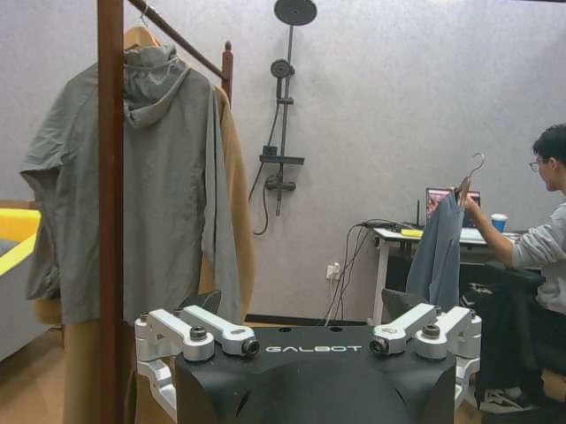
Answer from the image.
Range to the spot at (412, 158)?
205.8 cm.
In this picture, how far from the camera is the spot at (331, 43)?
198.9 cm.
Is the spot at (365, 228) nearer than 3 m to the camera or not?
Yes.
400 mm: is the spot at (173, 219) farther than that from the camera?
Yes.
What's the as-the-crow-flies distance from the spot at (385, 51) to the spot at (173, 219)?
184.7 cm.
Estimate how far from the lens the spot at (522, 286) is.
119.7 cm.
